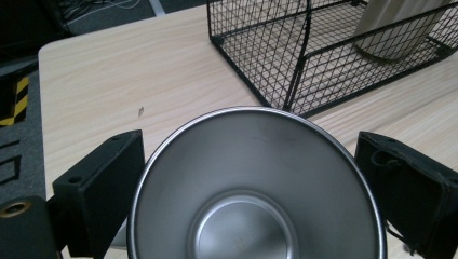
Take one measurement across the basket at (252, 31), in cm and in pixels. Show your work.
True size: about 32.7 cm
Opposite edges: (225, 58), (443, 58)
Size in pixels = 443 - 225 = 218 px
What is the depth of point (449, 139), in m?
0.266
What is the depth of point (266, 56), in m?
0.357
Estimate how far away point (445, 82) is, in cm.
32.4
